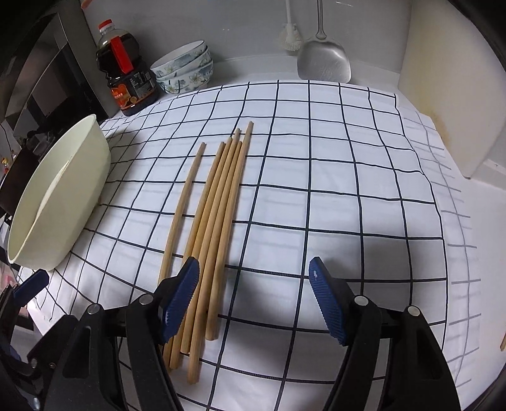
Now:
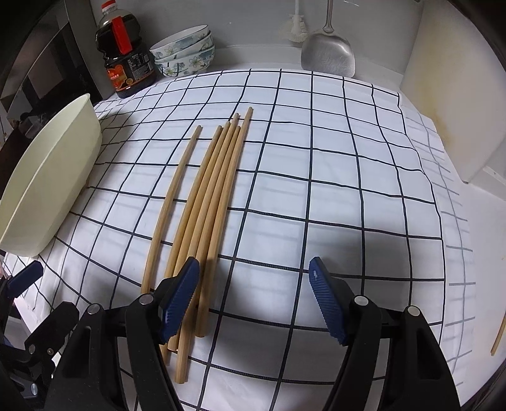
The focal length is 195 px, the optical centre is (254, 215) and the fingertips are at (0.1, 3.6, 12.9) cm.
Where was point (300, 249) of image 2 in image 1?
[301, 257]
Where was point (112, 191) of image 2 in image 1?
[124, 208]
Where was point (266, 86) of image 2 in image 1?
[265, 98]
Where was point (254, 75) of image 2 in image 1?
[253, 88]
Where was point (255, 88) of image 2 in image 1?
[254, 101]
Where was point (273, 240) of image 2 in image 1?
[275, 249]
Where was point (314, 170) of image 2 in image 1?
[313, 180]
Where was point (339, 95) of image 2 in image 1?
[336, 102]
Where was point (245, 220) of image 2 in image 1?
[249, 232]
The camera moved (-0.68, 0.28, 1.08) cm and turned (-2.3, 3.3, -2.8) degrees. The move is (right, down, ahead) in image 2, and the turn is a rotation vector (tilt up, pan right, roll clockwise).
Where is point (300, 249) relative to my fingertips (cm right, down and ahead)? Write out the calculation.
Match in image 1: (301, 257)
Lens distortion: small
With the camera's turn undone = (301, 257) rotated by (2.3, -3.3, 2.8) degrees = (287, 250)
Parallax in x = 287 − 300 = -13 px
Pixels from centre = 287 − 254 = 33 px
Depth = (focal length × move right − pixels from centre × move ahead) / parallax = (195 × (-0.68) − 33 × 1.08) / (-13) = (-132.6 − 35.64) / (-13) = -168.24 / (-13) = 12.9 cm
Right of the camera = (x − centre x) × depth / focal length = (300 − 254) × 12.9 / 195 = 3.0 cm
Down from the camera = (y − centre y) × depth / focal length = (249 − 215) × 12.9 / 195 = 2.2 cm
From the fingertips = (right, down, depth) − fingertips = (3.0, 2.2, 12.9) − (0.1, 3.6, 12.9) = (2.9, -1.4, 0.0) cm
Would the fingertips close on that exact spot? maybe
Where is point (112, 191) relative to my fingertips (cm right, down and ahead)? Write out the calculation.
Match in image 1: (124, 208)
Lens distortion: too large to triangulate
Estimated depth ≈ 17.2 cm
Right of the camera ≈ -15.7 cm
Down from the camera ≈ -2.7 cm
From the fingertips = (right, down, depth) − fingertips = (-15.7, -2.7, 17.2) − (0.1, 3.6, 12.9) = (-15.8, -6.3, 4.3) cm
Would the fingertips close on that exact spot? no
